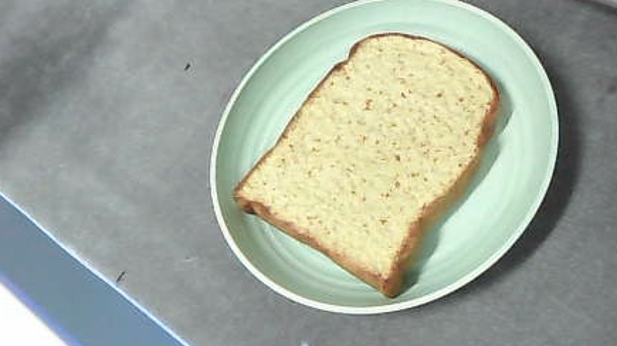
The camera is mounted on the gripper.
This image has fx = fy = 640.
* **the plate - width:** 19.4 centimetres.
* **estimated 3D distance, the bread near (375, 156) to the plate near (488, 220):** 7.1 centimetres.
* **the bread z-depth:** 35.7 centimetres.
